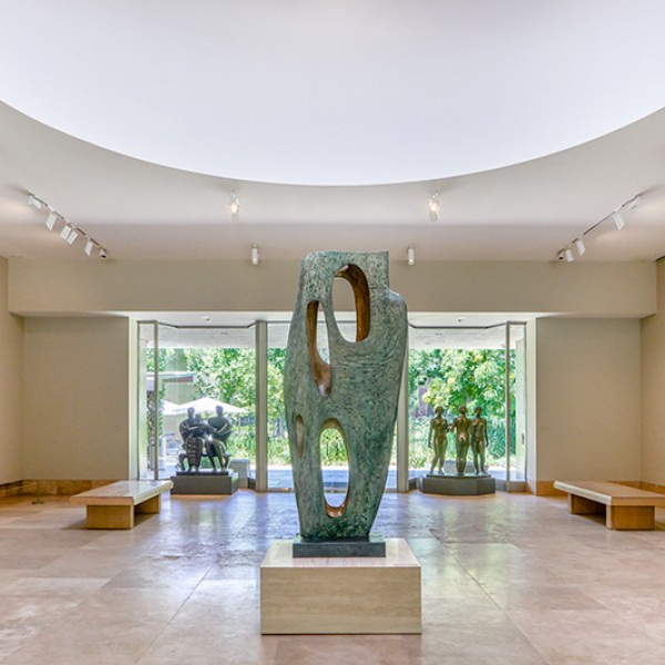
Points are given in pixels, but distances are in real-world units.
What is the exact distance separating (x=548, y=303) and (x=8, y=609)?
27.8ft

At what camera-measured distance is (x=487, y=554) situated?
701cm

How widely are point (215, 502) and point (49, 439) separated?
10.0 ft

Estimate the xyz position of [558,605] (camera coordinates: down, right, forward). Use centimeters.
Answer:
(200, 165, 528)

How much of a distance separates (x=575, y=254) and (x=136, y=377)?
7325 mm

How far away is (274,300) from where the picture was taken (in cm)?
1098

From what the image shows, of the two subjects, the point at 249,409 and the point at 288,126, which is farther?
the point at 249,409

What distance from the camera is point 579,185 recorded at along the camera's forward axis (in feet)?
25.6

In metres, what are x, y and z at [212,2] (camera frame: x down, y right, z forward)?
(-2.62, -0.96, 5.73)

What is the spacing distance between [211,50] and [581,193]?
427cm

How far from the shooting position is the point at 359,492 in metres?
5.03

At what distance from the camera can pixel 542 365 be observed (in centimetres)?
1176

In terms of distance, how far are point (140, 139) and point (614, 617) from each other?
5996mm

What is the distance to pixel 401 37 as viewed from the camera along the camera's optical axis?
20.6 ft

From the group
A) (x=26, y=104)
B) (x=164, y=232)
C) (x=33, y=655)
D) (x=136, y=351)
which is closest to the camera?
(x=33, y=655)

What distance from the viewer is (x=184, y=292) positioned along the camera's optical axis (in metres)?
10.9

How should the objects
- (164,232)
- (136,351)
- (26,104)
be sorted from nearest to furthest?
(26,104) → (164,232) → (136,351)

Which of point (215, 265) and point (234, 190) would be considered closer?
point (234, 190)

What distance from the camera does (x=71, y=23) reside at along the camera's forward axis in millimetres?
6086

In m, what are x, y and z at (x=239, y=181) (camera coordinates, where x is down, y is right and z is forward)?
(-1.63, -0.99, 7.75)

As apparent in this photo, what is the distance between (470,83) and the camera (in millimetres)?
7074

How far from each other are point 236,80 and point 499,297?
221 inches
